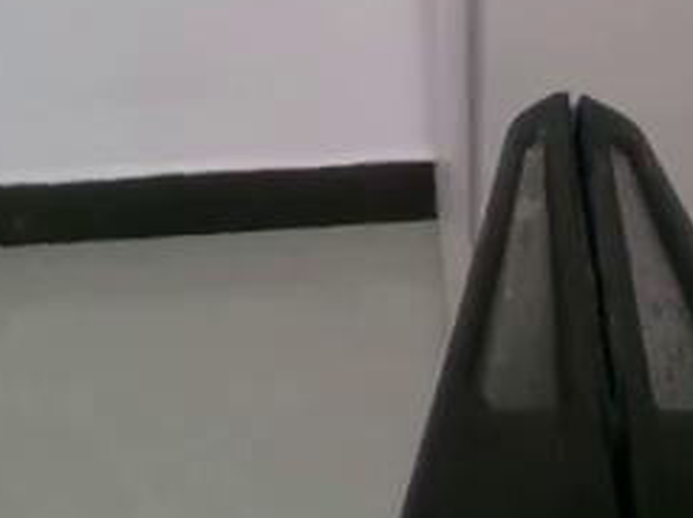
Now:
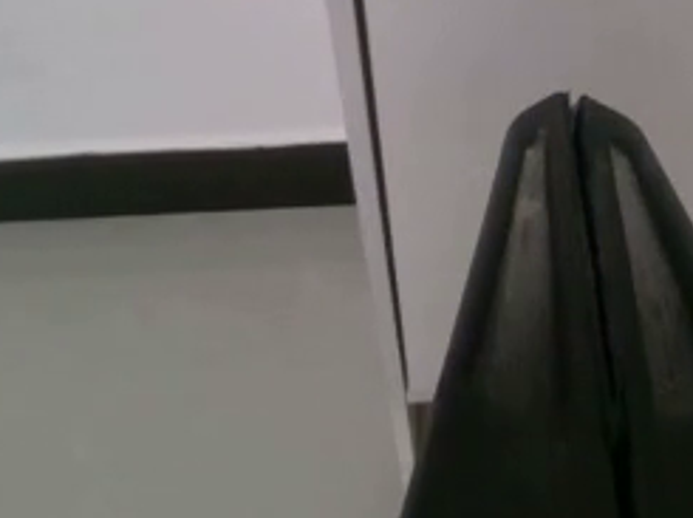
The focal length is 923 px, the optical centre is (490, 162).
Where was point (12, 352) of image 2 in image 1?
[113, 341]
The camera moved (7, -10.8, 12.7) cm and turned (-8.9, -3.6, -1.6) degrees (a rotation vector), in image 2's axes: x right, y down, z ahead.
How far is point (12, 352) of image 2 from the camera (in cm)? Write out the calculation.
Match in image 1: (113, 341)
Lens distortion: small
Corrected for the turn = (113, 341) rotated by (8.9, 3.6, 1.6) degrees = (182, 184)
Shift in x = 182 - 12 = 170 px
Pixels from centre = 182 - 490 = -308 px
Depth = (focal length * move right - pixels from centre * move ahead) / shift = (923 * 7 - (-308) * 12.7) / 170 = (6461 - (-3911.6)) / 170 = 10372.6 / 170 = 61.0 cm
